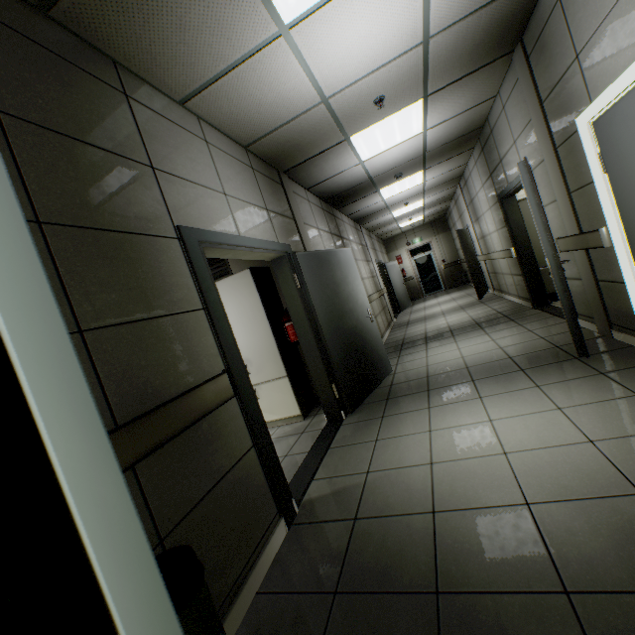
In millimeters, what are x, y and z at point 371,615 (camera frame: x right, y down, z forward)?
(242, 1337, 1424)

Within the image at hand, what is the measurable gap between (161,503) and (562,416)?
8.90 feet

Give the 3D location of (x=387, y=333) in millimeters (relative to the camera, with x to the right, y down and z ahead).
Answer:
(1855, 434, 8422)

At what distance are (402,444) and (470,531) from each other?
1.10 m

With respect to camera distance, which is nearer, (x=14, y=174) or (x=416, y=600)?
(x=14, y=174)

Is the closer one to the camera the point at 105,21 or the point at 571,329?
the point at 105,21

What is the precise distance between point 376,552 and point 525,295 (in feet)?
19.9

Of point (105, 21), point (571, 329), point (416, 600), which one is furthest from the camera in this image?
point (571, 329)

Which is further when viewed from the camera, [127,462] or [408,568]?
[408,568]

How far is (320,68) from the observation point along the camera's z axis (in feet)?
8.93

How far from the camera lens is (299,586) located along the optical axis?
5.59ft

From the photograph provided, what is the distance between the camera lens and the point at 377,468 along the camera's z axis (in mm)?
2535

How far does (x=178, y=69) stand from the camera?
2.25m

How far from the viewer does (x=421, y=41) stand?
2811 millimetres

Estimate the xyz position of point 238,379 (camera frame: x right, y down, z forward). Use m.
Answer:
(-0.54, 0.42, 2.18)

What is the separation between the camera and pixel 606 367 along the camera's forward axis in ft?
9.38

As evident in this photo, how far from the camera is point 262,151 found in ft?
12.1

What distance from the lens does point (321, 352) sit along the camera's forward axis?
3766 millimetres

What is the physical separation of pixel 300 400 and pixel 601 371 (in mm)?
3159

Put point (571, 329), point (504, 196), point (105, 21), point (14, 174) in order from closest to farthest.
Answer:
point (14, 174)
point (105, 21)
point (571, 329)
point (504, 196)

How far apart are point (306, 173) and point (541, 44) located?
114 inches

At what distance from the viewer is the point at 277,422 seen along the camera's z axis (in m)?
4.34

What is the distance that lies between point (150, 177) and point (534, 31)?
3.78m
